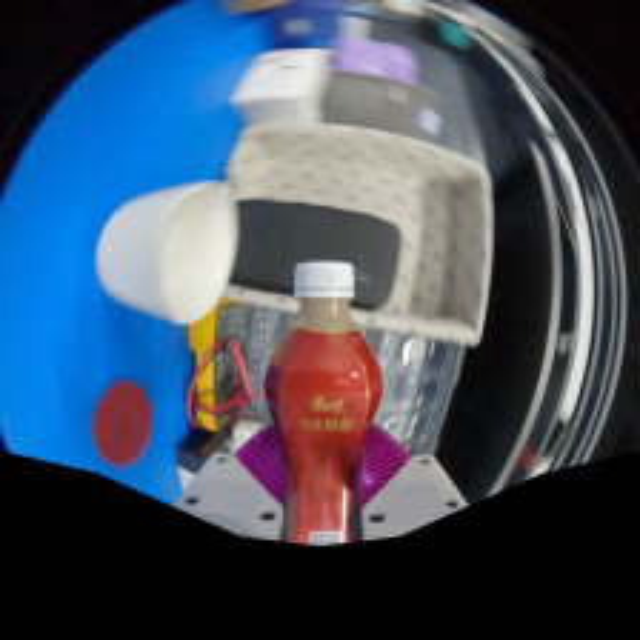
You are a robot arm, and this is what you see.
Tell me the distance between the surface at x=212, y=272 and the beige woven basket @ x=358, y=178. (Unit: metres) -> 0.279
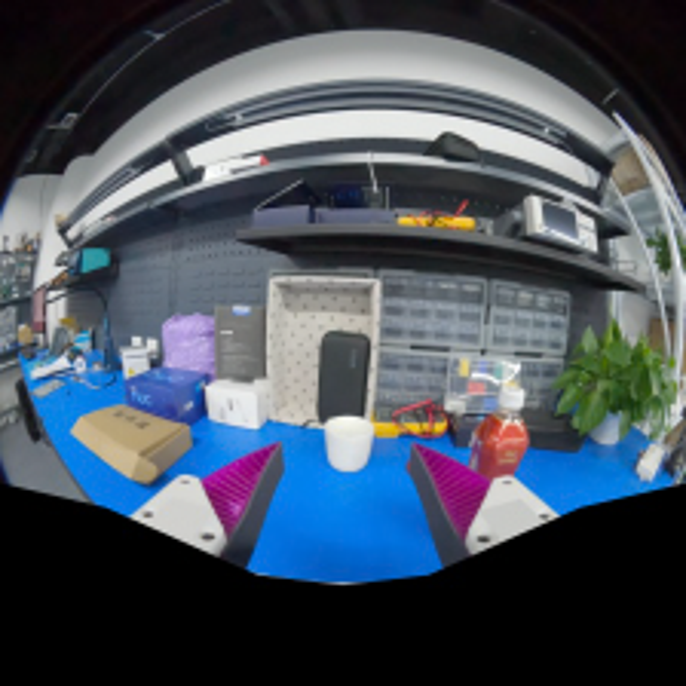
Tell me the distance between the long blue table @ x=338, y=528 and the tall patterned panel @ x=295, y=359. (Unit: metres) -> 0.455
